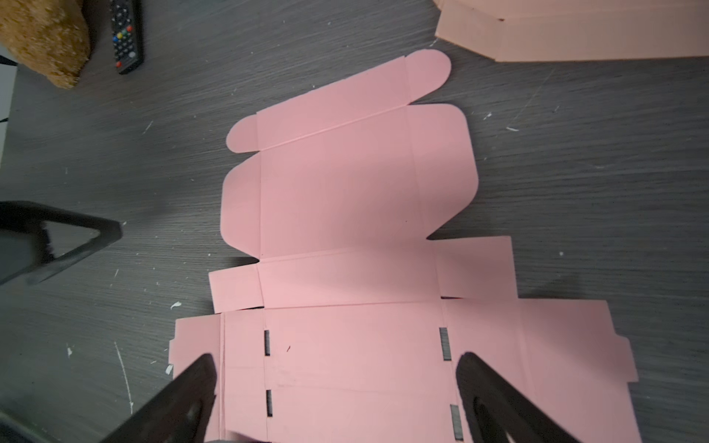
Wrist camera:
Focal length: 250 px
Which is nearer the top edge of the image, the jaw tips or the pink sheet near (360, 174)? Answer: the pink sheet near (360, 174)
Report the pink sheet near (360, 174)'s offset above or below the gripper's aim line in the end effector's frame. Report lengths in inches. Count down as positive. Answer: -1.2
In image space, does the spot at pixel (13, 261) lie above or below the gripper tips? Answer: above
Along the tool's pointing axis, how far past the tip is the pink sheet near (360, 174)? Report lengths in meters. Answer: 0.137
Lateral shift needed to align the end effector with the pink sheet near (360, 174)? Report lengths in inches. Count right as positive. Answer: 0.8
